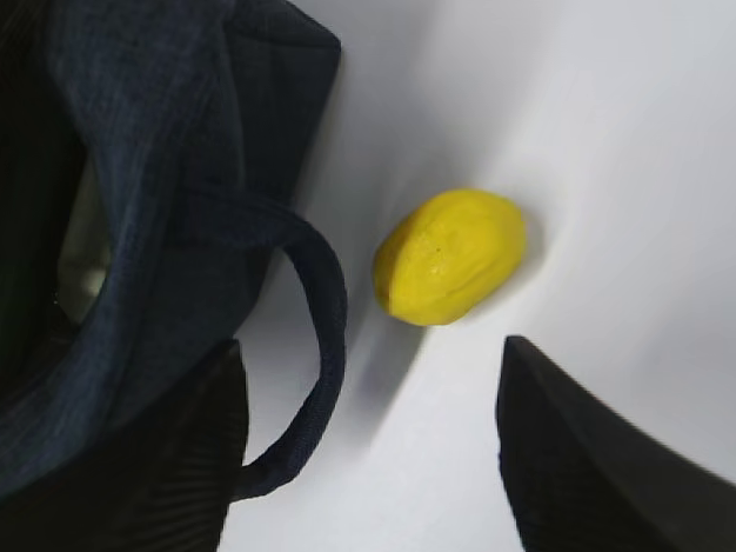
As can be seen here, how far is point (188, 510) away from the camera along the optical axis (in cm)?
8.8

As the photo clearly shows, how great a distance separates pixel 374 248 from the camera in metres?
0.283

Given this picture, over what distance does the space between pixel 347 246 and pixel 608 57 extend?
0.144 meters

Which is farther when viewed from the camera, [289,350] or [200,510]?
[289,350]

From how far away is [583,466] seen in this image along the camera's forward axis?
0.251 ft

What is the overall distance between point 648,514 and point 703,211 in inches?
7.76

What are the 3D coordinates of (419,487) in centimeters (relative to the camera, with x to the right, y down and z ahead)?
(2.4, 9.8, 27.3)

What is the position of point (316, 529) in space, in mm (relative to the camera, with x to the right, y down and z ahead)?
(-26, 126, 295)

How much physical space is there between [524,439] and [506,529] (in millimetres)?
176

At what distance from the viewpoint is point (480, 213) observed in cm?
22.2

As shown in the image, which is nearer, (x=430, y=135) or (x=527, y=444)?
(x=527, y=444)

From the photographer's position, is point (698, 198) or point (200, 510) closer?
point (200, 510)

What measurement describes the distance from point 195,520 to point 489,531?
0.652ft

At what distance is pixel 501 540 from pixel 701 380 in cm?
10.7

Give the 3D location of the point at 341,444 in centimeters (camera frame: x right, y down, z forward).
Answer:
(-1.3, 8.4, 29.1)

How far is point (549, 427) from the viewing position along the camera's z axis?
0.293ft

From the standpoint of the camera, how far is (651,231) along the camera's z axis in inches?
9.14

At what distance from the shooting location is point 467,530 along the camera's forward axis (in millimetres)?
262

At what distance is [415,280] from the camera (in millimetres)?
235

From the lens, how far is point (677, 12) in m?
0.228

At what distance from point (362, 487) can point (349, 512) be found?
1.4 cm
